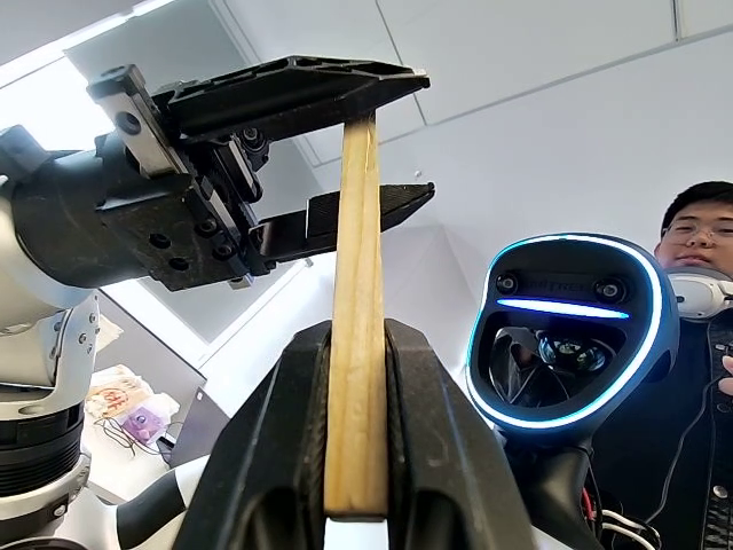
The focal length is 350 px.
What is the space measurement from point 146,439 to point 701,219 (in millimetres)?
1505

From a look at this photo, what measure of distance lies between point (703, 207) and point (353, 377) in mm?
1100

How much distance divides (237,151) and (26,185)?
0.280 ft

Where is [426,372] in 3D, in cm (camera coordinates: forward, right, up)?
(6.8, 1.2, -1.4)

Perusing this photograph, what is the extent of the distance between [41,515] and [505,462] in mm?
263

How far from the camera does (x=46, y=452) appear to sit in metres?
0.189

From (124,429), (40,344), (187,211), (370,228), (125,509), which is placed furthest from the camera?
(124,429)

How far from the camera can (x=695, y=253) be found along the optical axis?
0.762m

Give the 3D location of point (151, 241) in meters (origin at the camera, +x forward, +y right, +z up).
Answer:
(0.135, -0.083, 0.023)

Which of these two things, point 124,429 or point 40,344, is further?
point 124,429

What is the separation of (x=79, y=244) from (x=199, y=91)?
3.17 inches

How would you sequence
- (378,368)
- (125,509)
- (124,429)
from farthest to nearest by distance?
(124,429) > (125,509) > (378,368)

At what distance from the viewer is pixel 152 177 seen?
0.404 ft

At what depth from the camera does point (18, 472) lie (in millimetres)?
179

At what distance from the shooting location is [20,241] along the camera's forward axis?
0.465 feet

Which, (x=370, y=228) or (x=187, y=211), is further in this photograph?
(x=187, y=211)

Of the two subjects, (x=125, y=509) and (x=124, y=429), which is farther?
(x=124, y=429)

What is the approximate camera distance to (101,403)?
92.9 cm

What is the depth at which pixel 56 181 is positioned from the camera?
135 mm

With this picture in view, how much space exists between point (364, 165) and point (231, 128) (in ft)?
0.174

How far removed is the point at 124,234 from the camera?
131 mm

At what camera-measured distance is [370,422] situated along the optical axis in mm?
68

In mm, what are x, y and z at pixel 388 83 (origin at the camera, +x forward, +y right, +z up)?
(117, 8, 73)
